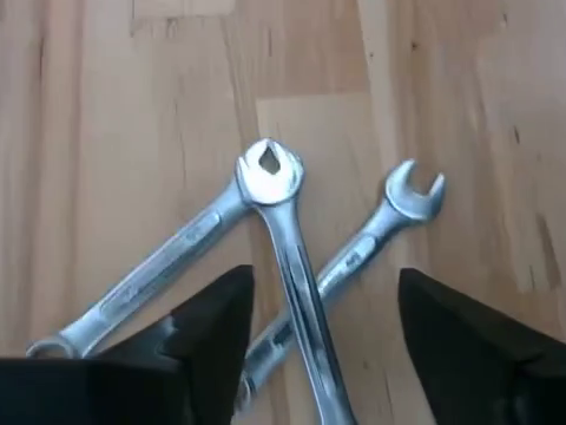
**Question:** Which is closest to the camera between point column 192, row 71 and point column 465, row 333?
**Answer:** point column 465, row 333

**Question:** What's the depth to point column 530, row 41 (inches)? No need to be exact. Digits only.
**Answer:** 6

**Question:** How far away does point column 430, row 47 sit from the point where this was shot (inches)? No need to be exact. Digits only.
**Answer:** 6

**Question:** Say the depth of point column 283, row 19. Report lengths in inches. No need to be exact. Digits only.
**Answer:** 6

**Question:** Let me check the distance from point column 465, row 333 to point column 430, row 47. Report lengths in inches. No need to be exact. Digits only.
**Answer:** 5

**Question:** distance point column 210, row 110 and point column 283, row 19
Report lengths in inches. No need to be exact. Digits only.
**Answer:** 2

